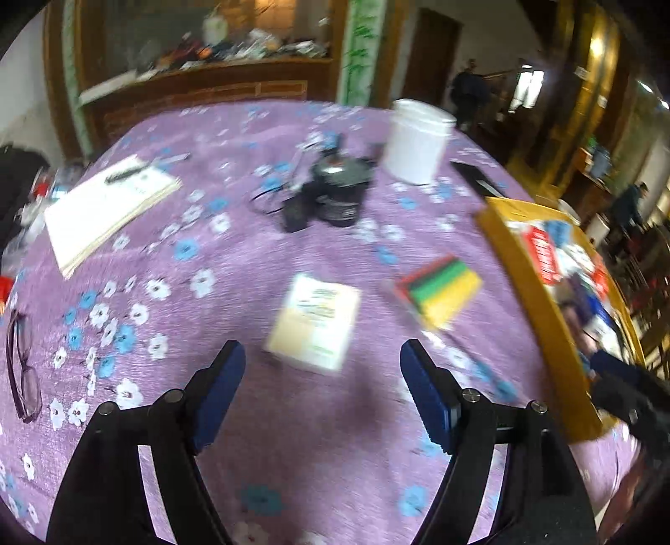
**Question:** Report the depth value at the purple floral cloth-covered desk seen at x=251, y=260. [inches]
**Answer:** From the lens, the purple floral cloth-covered desk seen at x=251, y=260 is about 8.6 in away.

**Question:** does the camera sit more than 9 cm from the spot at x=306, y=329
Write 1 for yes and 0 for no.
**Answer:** 1

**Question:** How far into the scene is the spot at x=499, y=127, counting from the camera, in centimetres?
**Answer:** Looking through the camera, the spot at x=499, y=127 is about 224.8 cm away.

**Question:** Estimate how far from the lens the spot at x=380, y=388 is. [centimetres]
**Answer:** The z-distance from the camera to the spot at x=380, y=388 is 16.0 cm.

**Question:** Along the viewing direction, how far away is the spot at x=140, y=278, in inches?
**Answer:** The estimated depth of the spot at x=140, y=278 from the camera is 7.5 in.

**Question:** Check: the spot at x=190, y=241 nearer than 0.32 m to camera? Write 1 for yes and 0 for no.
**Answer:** 1

